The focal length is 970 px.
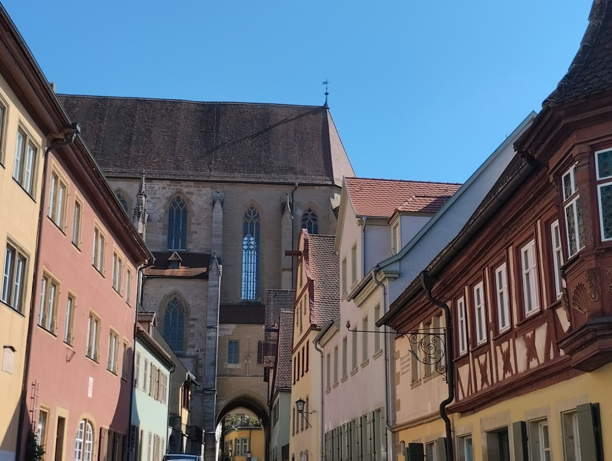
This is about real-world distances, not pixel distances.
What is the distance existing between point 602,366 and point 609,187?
197 cm

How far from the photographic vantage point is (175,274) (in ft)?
221

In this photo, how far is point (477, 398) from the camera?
51.2ft

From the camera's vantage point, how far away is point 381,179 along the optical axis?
29966mm

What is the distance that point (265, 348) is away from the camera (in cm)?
6389

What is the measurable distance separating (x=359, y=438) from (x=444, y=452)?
9409 mm

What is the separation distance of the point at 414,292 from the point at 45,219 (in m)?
10.3

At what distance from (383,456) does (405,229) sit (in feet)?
18.7

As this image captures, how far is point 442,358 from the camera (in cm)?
1830

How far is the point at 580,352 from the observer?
10581 mm

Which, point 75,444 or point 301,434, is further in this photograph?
point 301,434

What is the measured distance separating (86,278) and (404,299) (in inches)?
487

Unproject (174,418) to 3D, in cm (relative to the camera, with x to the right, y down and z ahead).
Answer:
(-757, 1083, 5587)

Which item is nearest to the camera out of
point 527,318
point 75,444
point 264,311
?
point 527,318

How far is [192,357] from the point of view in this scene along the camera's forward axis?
66.3 m

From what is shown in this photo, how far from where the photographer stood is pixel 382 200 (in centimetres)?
2840

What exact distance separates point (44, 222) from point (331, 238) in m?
21.8

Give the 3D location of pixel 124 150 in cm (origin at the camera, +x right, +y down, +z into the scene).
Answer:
(-1383, -613, 7369)

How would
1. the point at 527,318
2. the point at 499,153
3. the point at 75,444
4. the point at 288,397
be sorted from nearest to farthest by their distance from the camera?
the point at 527,318 → the point at 499,153 → the point at 75,444 → the point at 288,397

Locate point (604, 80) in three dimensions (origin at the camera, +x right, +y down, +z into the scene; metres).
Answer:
(3.34, -1.68, 10.76)

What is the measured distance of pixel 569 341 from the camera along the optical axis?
1075cm

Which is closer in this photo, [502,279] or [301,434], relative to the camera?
[502,279]

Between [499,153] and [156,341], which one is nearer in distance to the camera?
[499,153]
